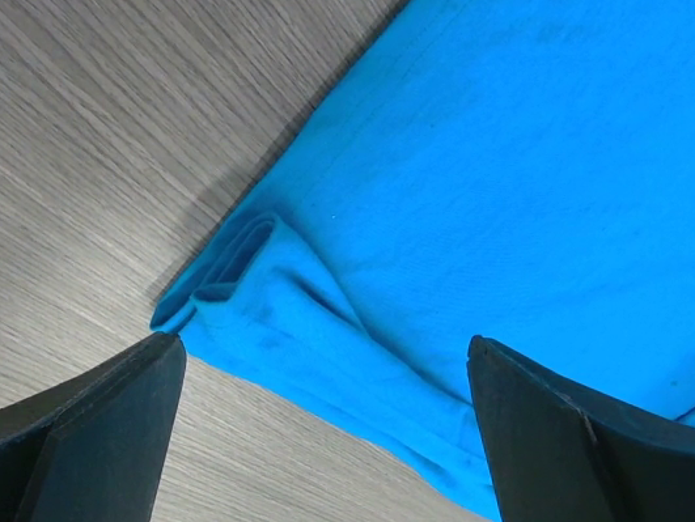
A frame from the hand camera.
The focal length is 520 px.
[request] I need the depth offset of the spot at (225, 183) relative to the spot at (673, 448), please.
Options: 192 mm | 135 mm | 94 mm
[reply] 135 mm
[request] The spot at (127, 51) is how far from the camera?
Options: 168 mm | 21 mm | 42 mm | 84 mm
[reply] 168 mm
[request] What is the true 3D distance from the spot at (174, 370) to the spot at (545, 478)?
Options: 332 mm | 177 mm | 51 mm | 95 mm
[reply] 95 mm
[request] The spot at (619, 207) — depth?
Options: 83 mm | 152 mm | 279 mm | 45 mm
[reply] 279 mm
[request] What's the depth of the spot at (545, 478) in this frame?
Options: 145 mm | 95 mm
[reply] 95 mm
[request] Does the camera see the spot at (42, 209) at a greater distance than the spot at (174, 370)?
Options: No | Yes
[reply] Yes
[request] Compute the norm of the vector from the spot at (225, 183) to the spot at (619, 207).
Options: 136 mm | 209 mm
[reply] 209 mm
